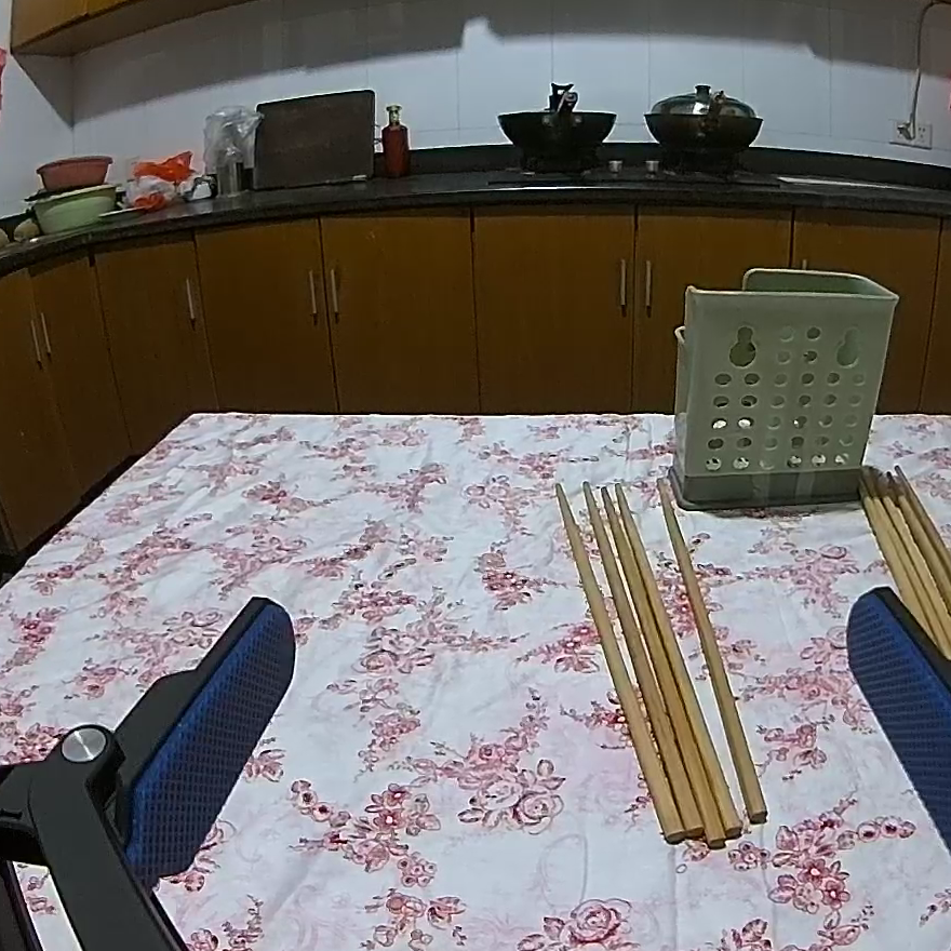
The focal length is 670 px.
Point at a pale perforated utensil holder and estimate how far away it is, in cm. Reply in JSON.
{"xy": [780, 362], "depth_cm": 38.1}
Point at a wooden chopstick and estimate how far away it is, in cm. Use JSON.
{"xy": [655, 776], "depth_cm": 22.5}
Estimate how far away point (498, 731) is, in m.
0.250
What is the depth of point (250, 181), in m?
1.923
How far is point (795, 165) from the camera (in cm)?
193.0
